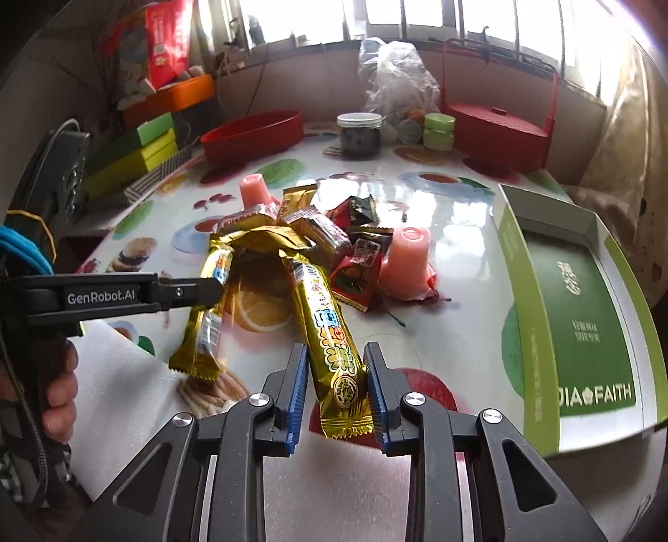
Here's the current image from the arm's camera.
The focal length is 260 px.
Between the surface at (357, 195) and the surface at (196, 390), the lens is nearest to the surface at (196, 390).
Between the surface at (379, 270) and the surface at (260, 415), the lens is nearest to the surface at (260, 415).
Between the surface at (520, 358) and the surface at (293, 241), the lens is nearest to the surface at (520, 358).
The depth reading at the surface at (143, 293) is 3.8 inches.
